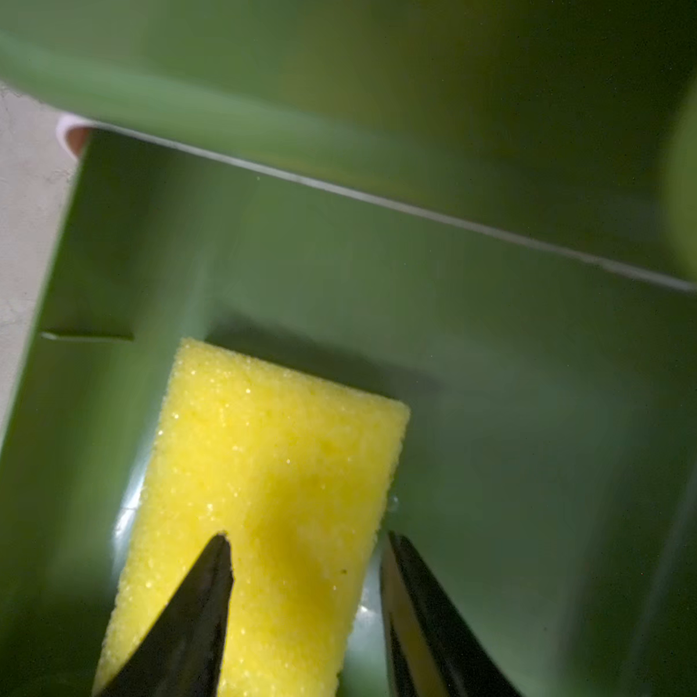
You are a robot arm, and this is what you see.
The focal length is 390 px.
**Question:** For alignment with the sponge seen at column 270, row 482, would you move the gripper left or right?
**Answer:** Left.

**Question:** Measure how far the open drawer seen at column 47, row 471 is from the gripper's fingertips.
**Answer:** 8.0 centimetres.

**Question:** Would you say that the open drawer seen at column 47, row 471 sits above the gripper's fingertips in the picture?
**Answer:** Yes.

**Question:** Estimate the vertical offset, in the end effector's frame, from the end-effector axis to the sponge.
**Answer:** Up 0.2 centimetres.

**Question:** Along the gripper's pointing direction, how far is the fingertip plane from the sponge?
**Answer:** 2.4 centimetres.

